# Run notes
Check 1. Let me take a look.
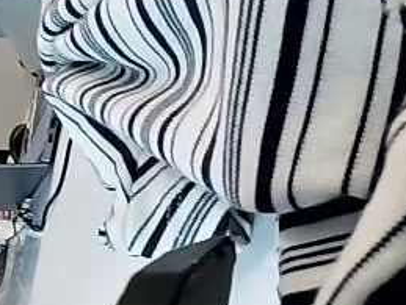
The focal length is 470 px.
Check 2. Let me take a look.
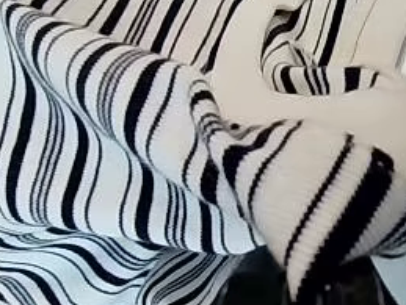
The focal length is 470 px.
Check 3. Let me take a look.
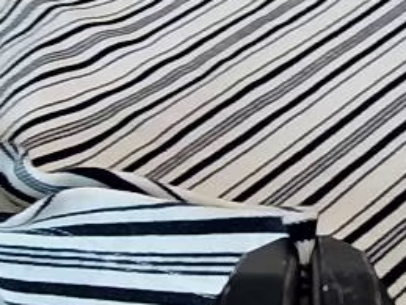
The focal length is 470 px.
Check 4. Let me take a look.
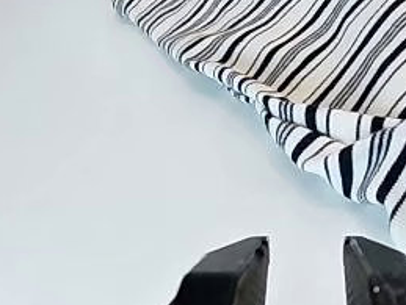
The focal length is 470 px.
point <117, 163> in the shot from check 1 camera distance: 17.9 cm
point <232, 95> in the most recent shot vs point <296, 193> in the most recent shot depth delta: 5.5 cm
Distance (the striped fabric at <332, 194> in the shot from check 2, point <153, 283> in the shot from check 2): 9.6 cm
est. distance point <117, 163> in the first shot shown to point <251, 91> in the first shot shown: 9.4 cm
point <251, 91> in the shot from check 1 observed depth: 9.5 cm
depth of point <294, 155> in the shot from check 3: 18.0 cm
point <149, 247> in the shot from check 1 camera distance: 16.8 cm
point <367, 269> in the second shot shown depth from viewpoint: 6.9 cm
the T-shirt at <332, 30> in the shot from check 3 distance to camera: 22.1 cm
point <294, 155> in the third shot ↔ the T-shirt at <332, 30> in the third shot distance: 7.4 cm
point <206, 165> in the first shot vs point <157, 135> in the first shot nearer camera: point <206, 165> in the first shot
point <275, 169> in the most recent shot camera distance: 16.7 cm
